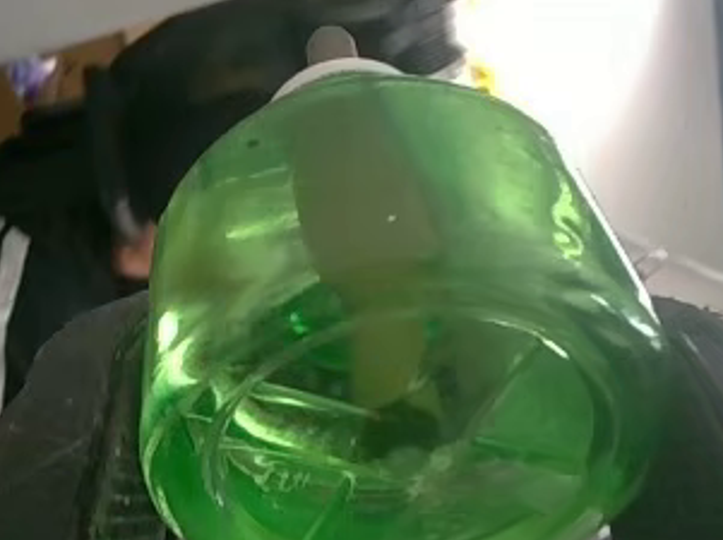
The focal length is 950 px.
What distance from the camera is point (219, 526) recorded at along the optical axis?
79 mm

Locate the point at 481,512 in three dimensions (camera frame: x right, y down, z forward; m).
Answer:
(0.010, 0.021, 0.083)

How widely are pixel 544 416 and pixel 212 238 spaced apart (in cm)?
3.1

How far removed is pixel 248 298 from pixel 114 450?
0.050ft

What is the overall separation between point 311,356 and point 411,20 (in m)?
0.314

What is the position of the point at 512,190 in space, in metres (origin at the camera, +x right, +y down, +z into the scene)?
(0.012, -0.007, 0.078)

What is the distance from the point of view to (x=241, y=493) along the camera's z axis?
0.260 feet

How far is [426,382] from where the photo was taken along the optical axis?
0.253 ft

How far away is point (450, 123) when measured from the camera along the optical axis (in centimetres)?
8.5

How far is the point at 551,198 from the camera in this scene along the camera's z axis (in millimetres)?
80

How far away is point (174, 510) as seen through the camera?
0.250ft

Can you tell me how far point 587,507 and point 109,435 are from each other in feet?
0.133

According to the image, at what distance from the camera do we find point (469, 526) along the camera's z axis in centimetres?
8.3

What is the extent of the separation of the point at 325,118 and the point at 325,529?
3.7 cm

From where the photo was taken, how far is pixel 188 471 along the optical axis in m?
0.075

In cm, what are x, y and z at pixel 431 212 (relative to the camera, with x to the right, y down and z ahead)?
(0.5, -0.5, 7.4)

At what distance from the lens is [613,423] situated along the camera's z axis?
0.078 meters
